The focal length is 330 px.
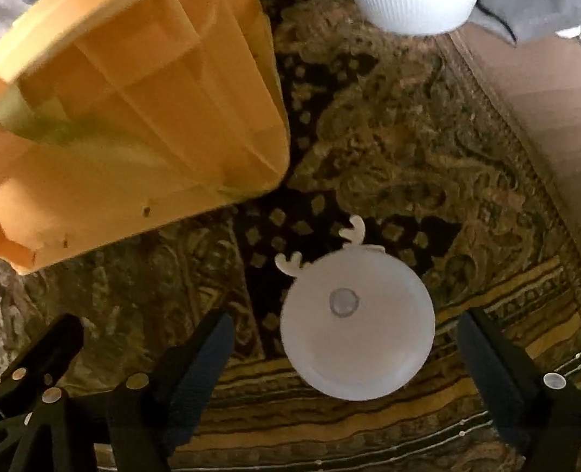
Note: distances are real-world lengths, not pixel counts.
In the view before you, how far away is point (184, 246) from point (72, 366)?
0.465ft

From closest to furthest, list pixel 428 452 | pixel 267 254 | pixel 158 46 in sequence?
pixel 158 46 < pixel 428 452 < pixel 267 254

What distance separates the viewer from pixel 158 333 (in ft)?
0.610

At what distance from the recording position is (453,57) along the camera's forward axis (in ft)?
0.586

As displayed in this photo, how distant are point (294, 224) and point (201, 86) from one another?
8.9cm

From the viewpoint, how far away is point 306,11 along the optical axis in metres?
0.226

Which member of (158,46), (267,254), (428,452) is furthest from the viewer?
(267,254)

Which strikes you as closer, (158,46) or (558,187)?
(158,46)

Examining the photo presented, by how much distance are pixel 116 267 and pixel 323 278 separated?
0.150m

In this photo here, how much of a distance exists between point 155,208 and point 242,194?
0.060m

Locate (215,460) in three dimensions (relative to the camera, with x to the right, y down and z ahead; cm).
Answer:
(-4.7, 12.8, 15.5)

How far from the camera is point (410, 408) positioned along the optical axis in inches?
5.30

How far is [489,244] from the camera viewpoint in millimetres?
142

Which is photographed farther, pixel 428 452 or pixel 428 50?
pixel 428 50

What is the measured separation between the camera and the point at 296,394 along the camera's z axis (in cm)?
15.4

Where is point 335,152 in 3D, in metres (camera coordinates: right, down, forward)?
(0.025, -0.047, 0.182)

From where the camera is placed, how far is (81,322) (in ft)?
0.673

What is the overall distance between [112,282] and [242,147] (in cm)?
13.7

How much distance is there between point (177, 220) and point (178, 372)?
0.129 m

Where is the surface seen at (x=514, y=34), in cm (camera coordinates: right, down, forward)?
(15.7, -14.5, 16.5)

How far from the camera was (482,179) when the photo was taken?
0.497 feet

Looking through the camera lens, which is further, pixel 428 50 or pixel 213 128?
pixel 428 50

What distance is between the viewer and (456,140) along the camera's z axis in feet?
0.531
